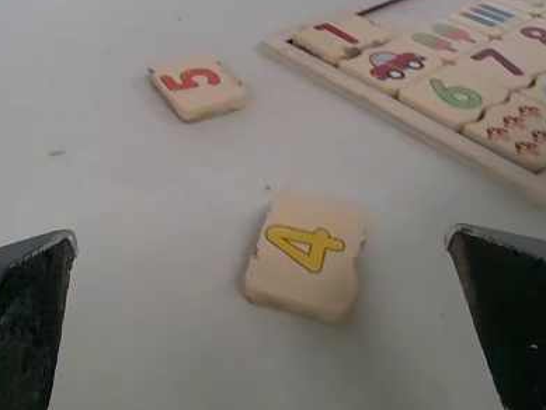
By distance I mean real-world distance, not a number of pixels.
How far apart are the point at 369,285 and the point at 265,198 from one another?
0.041 m

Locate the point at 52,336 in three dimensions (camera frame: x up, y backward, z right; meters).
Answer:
(-0.021, -0.085, -0.035)

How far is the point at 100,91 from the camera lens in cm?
20.4

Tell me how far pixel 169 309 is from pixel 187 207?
37 millimetres

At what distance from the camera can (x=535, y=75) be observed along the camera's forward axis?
0.228 meters

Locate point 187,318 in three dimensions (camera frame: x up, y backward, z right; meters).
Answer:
(-0.028, -0.135, -0.021)

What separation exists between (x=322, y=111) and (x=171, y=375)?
118 mm

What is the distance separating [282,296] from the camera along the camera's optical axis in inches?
5.42

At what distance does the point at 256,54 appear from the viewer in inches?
9.20

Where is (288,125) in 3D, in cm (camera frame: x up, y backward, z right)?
(2.8, -19.8, 0.5)

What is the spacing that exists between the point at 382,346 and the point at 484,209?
63 mm

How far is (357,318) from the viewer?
14.1 cm

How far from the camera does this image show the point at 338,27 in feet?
0.815

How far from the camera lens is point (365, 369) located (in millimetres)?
130

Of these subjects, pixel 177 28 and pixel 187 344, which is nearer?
pixel 187 344

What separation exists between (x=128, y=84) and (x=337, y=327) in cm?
12.6

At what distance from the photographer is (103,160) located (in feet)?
0.574

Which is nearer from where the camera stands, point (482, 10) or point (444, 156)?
point (444, 156)

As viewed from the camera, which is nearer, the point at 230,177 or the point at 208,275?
the point at 208,275

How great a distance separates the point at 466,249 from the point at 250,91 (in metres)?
0.131

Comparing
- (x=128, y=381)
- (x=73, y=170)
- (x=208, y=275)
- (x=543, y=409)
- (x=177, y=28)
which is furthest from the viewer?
(x=177, y=28)

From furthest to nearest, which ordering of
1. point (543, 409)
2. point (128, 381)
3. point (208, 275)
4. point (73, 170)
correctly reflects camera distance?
point (73, 170) → point (208, 275) → point (128, 381) → point (543, 409)

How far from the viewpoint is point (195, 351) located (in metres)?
0.128
